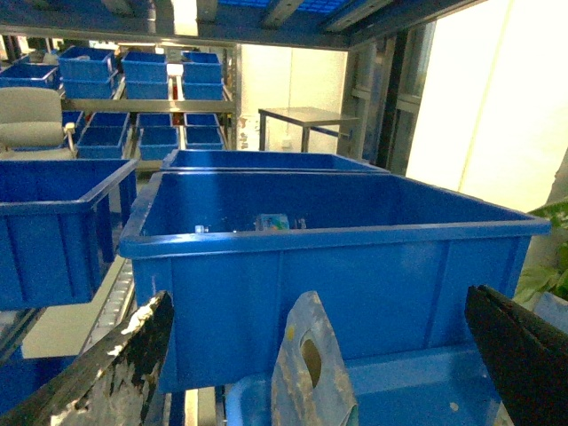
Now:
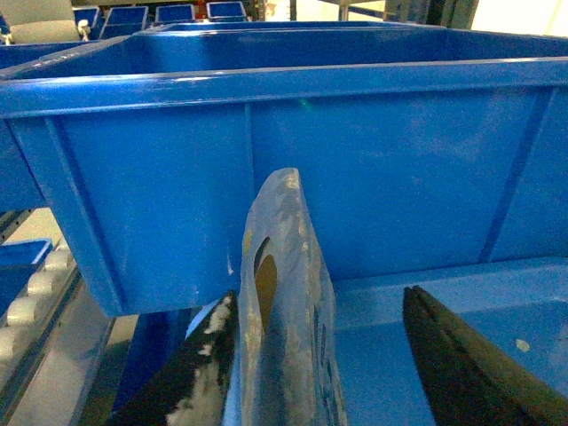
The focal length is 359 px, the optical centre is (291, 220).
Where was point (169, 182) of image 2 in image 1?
[228, 295]
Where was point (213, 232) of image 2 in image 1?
[249, 328]
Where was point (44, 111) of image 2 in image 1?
[168, 255]
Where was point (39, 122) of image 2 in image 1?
[162, 260]
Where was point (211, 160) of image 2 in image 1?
[256, 282]
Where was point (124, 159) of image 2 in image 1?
[204, 281]
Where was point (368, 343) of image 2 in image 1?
hidden
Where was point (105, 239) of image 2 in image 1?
[177, 332]
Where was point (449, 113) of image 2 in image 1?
[394, 256]
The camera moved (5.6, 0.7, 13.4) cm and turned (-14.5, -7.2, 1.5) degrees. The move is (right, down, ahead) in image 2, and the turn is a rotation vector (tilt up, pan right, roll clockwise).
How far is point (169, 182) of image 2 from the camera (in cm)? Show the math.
In image 1: (228, 295)
Lens distortion: small
With the camera's turn undone = (228, 295) rotated by (14.5, 7.2, -1.5) degrees = (276, 204)
Parallax in x = 276 - 169 = 107 px
Pixels from centre = 276 - 291 = -15 px
Depth = (focal length · move right - pixels from centre · move ahead) / parallax = (359 · 5.6 - (-15) · 13.4) / 107 = (2010.4 - (-201)) / 107 = 2211.4 / 107 = 20.7 cm
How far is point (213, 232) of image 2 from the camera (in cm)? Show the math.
In image 1: (249, 328)
Lens distortion: small
With the camera's turn undone = (249, 328) rotated by (14.5, 7.2, -1.5) degrees = (297, 234)
Parallax in x = 297 - 213 = 84 px
Pixels from centre = 297 - 291 = 6 px
Depth = (focal length · move right - pixels from centre · move ahead) / parallax = (359 · 5.6 - 6 · 13.4) / 84 = (2010.4 - 80.4) / 84 = 1930 / 84 = 23.0 cm
